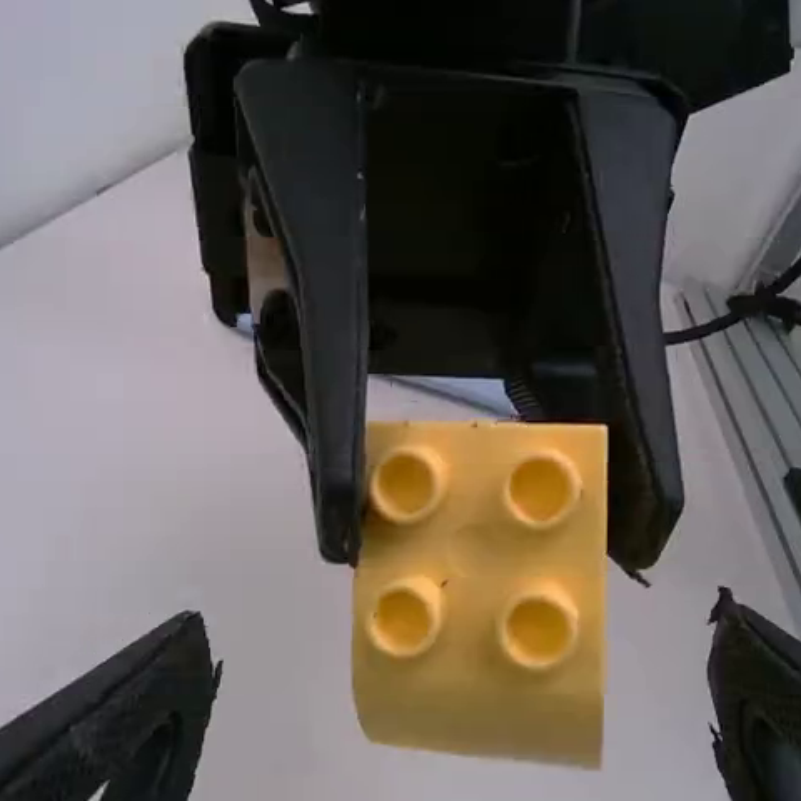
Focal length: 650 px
[INFO] fingers-to-yellow block seen at 479,576 vertical offset, gripper frame: 2.0 cm up
